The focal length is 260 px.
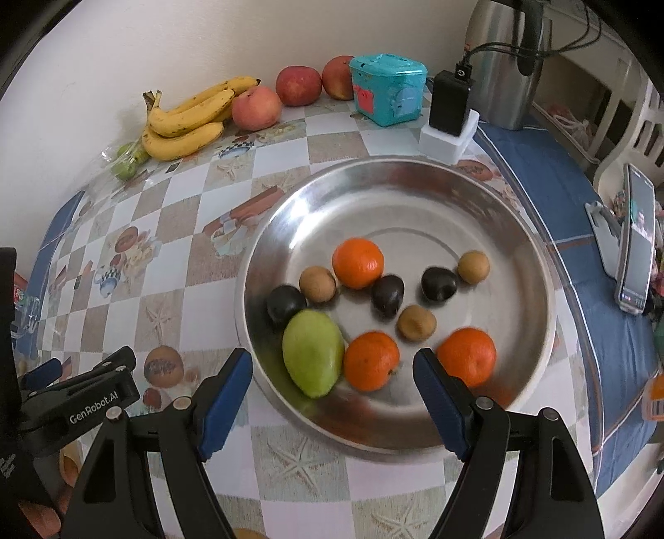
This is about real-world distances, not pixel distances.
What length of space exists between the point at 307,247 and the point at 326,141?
0.155m

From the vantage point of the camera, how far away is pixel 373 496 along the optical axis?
0.414 feet

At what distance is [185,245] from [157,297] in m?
0.062

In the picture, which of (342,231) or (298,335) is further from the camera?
(342,231)

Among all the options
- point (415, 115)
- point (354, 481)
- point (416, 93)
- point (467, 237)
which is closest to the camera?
point (354, 481)

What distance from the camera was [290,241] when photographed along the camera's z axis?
0.203m

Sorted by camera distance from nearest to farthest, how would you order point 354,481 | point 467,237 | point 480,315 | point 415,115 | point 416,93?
1. point 354,481
2. point 480,315
3. point 467,237
4. point 416,93
5. point 415,115

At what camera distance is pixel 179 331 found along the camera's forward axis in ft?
0.639

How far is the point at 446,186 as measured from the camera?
0.197 meters

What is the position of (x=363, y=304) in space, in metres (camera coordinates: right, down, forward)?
(0.024, 0.014, 0.185)

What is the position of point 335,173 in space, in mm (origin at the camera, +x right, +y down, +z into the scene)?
(4, -96, 202)

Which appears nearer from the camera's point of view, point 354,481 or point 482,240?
point 354,481

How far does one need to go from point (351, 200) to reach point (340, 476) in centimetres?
22.0

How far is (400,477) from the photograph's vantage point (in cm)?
13.0

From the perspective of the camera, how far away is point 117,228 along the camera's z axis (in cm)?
27.4

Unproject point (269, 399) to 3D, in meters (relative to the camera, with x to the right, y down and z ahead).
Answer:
(-0.036, 0.067, 0.134)

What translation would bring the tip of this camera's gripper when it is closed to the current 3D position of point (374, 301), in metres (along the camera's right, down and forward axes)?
(0.027, -0.026, 0.037)

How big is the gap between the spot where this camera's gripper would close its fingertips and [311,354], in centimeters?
1.9

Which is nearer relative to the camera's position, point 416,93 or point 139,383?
point 139,383

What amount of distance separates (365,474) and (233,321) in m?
0.152

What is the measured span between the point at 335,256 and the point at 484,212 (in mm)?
136

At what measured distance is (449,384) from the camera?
8.1 centimetres

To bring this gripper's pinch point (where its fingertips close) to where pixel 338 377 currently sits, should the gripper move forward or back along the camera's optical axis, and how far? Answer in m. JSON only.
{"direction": "forward", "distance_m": 0.018}

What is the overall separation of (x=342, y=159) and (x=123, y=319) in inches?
11.77

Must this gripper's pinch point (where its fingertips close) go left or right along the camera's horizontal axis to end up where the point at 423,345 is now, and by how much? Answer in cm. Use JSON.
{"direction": "right", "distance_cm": 6.4}

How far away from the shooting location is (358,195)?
21.6 centimetres

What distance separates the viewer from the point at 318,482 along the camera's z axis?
0.444 ft
